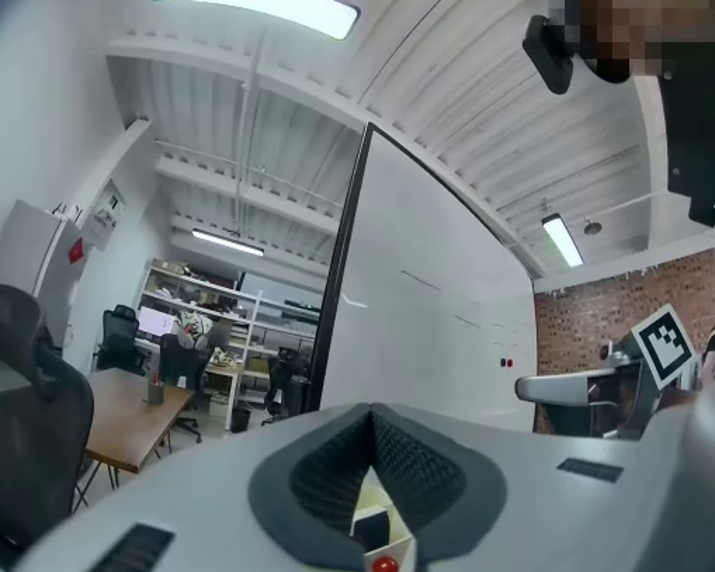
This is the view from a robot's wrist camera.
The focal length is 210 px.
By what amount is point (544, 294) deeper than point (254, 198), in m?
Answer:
Roughly 0.40 meters.
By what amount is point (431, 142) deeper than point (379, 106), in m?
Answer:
Roughly 0.24 meters.
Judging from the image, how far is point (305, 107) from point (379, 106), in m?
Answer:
Roughly 0.67 meters.
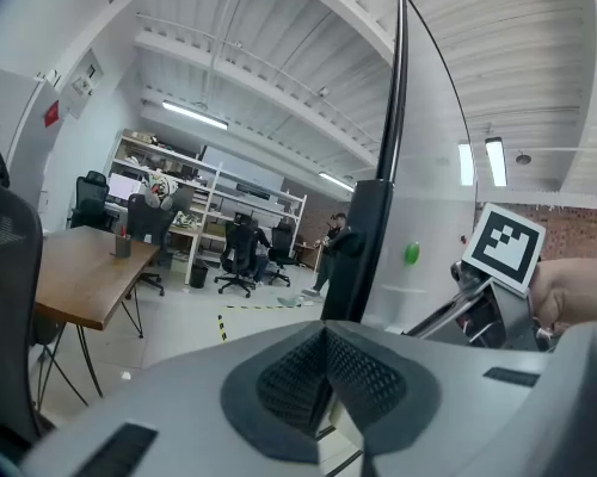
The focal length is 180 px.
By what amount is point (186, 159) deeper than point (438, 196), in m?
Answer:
Roughly 2.92 meters.
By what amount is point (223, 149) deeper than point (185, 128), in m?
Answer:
Roughly 0.65 meters.
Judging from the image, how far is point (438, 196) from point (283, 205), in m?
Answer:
Roughly 5.20 meters.
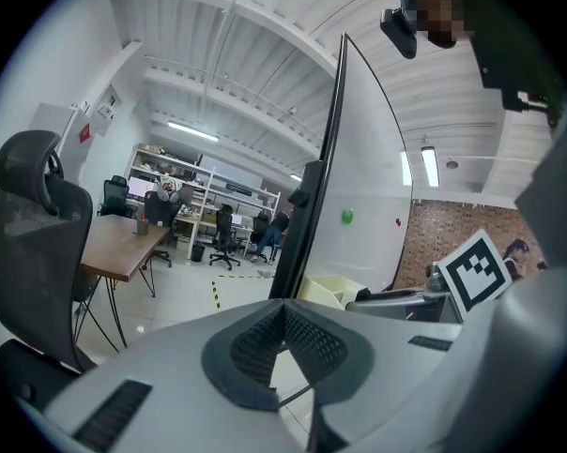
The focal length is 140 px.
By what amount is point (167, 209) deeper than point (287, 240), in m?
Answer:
Roughly 1.44 meters.
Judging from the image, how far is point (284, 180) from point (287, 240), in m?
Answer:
Roughly 5.28 meters.
